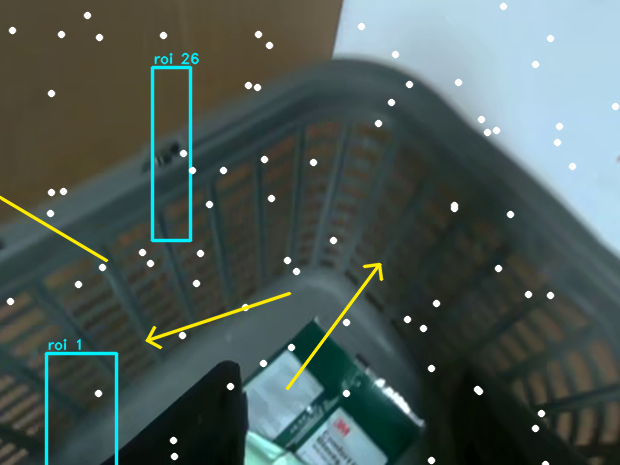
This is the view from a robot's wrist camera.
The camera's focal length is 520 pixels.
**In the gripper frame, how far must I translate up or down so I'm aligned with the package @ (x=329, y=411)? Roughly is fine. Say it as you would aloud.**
Two hundred ninety-two millimetres down

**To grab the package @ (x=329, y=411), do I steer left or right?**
Left

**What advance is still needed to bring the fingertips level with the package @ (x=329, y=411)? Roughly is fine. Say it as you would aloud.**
Two hundred fifty-eight millimetres

